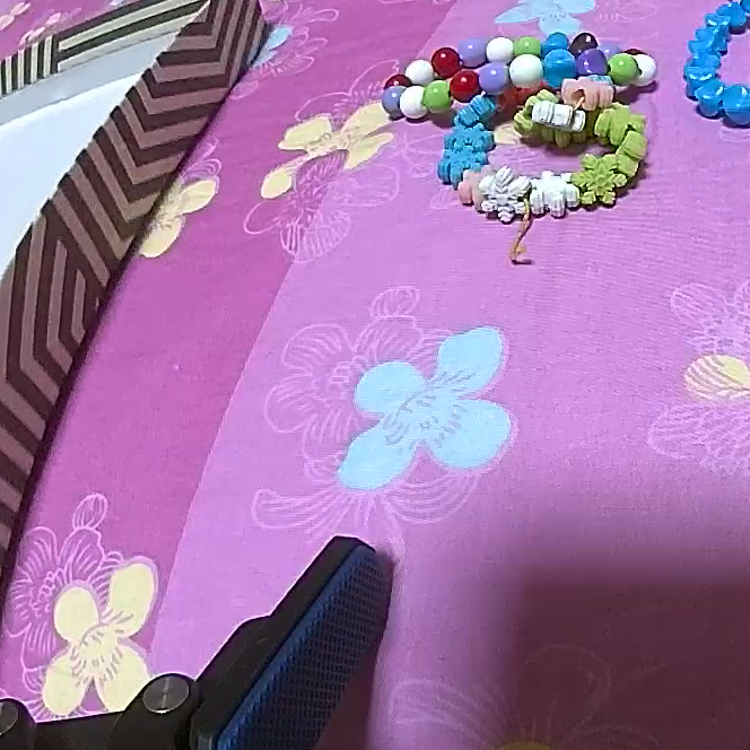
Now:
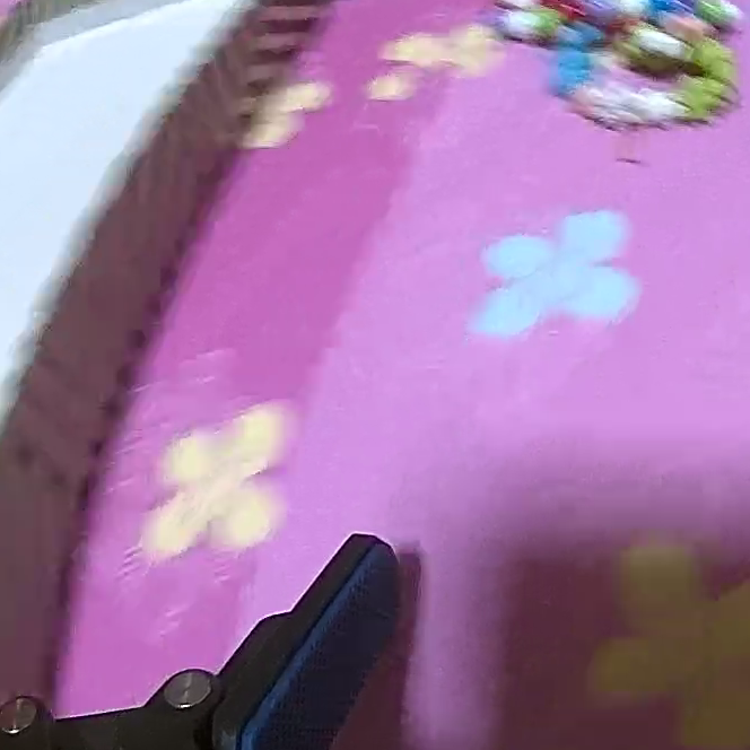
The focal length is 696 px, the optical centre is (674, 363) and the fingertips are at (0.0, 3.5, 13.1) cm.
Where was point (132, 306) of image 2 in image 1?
[24, 436]
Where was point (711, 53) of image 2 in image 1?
[618, 122]
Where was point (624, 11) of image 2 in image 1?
[518, 79]
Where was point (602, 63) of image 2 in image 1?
[499, 141]
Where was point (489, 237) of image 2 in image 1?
[359, 365]
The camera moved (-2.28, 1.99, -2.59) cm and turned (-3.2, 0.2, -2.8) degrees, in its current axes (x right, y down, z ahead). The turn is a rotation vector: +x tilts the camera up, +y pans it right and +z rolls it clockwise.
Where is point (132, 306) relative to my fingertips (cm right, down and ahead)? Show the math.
In image 1: (24, 436)
Lens distortion: too large to triangulate
Depth ≈ 13.6 cm
Right of the camera ≈ -13.7 cm
Down from the camera ≈ -1.4 cm
From the fingertips = (right, down, depth) − fingertips = (-13.7, -1.4, 13.6) − (0.0, 3.5, 13.1) = (-13.7, -4.9, 0.5) cm
Between the fingers? no
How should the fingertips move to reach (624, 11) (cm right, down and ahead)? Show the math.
In image 1: (518, 79)
Lens distortion: large, but it mostly cancels out here
Without the rotation = (518, 79) rotated by (3.2, -0.2, 2.8) degrees = (527, 25)
Parallax in x = 527 − 624 = -97 px
Pixels from centre = 527 − 674 = -147 px
Depth = (focal length × move right − pixels from centre × move ahead) ÷ parallax = (696 × (-2.28) − (-147) × (-2.59)) ÷ (-97) = (-1586.88 − 380.73) ÷ (-97) = -1967.61 ÷ (-97) = 20.3 cm
Right of the camera ≈ -1.6 cm
Down from the camera ≈ -11.3 cm
From the fingertips = (right, down, depth) − fingertips = (-1.6, -11.3, 20.3) − (0.0, 3.5, 13.1) = (-1.6, -14.8, 7.2) cm
Between the fingers? no
